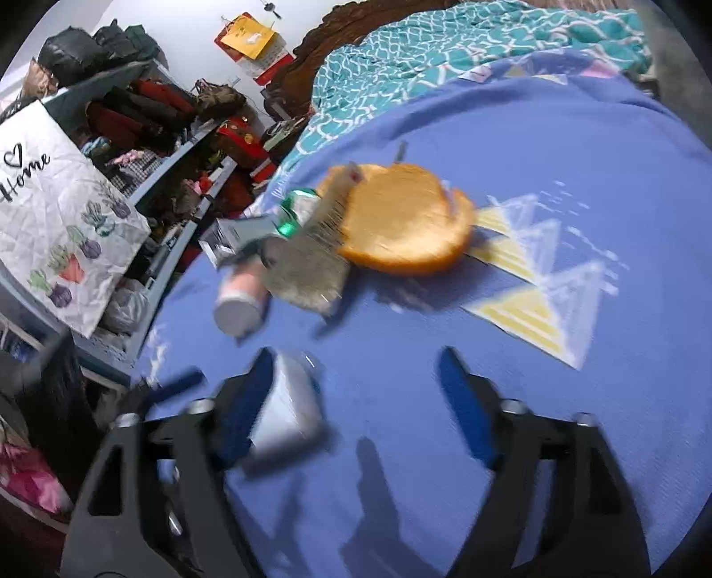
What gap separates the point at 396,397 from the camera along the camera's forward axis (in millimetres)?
155

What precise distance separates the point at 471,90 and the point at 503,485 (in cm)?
45.1

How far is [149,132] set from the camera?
45.62 inches

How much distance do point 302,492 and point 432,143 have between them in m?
0.390

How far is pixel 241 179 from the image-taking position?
193.5cm

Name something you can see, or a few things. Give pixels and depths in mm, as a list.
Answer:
- blurry white block [289, 414]: 155 mm
- orange peel [405, 218]: 175 mm

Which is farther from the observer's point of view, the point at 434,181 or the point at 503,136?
the point at 503,136

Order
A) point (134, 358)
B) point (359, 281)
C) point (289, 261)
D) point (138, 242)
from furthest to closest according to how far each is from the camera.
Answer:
point (138, 242)
point (134, 358)
point (359, 281)
point (289, 261)

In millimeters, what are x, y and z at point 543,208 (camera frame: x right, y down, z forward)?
(139, -58, 165)

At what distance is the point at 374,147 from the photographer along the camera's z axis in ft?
1.323

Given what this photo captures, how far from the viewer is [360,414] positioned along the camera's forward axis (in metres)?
0.161

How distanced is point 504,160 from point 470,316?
0.555ft

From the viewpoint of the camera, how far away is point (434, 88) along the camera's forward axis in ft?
1.282

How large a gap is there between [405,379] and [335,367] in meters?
0.058

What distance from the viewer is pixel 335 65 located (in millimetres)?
1410

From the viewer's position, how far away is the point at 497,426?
0.062 meters

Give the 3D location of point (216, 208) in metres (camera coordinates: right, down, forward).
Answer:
(-0.908, -0.505, 1.589)

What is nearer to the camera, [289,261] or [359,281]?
[289,261]
